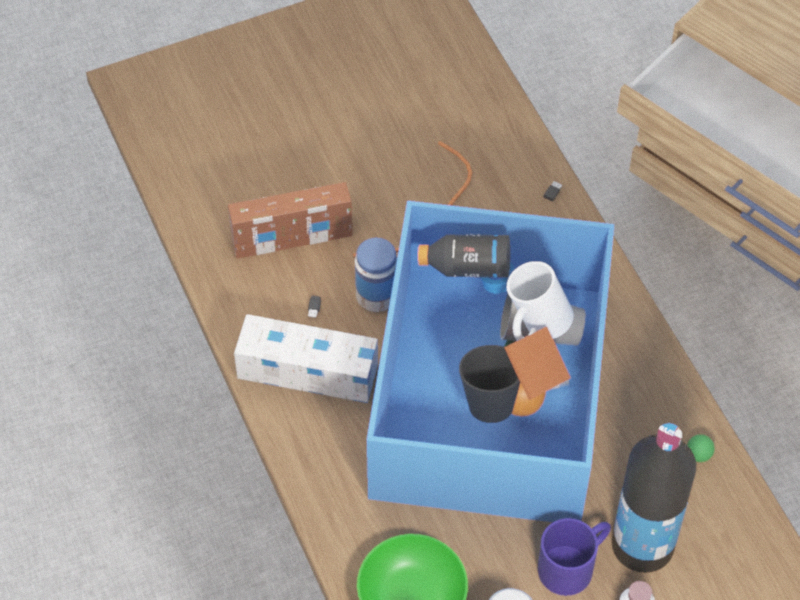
Can you tell how far the spot at pixel (324, 238) is from the camera? (in m) Tell me briefly.
The depth is 2.96 m.
From the camera's point of view, which is nearer: the spot at pixel (784, 186) or the spot at pixel (438, 578)? Tell me briefly.
Looks like the spot at pixel (438, 578).
Compute the depth of the box at (291, 220) in camera coordinates. (in m) Tell me briefly.
Looks like 2.91 m.
Estimate how far from the lens the ball at (701, 447) is. (in m) Tell me briefly.
That's 2.73 m.
How far back from the lens is the spot at pixel (343, 8)? (in m) Tell me briefly.
That's 3.23 m.
i need the depth for the tile at (537, 363)
(in m) Tell me briefly.
About 2.67 m.
